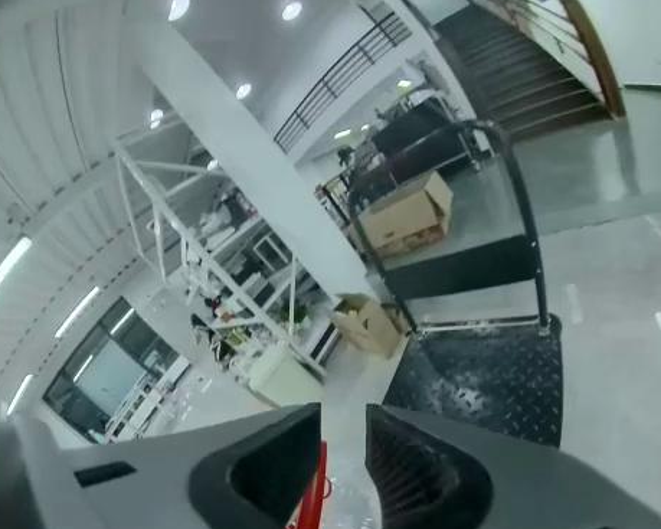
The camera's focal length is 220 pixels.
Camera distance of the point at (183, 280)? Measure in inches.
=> About 197.3 inches.
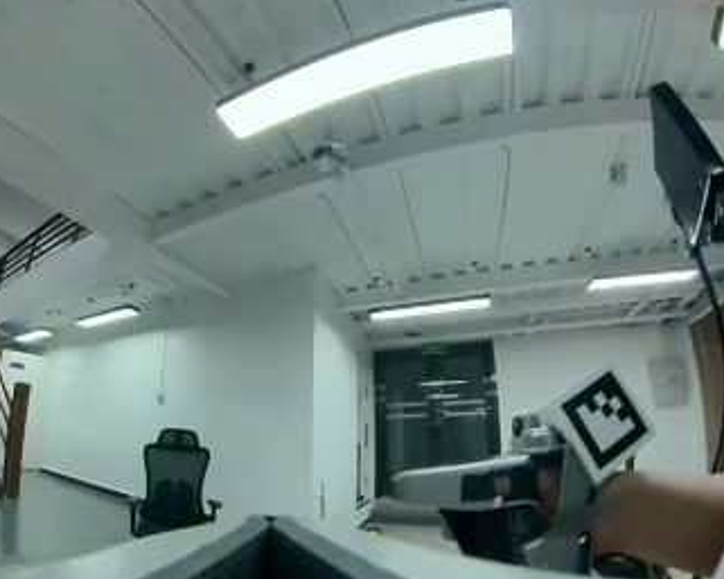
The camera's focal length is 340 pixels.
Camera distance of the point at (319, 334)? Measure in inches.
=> About 128.0 inches.
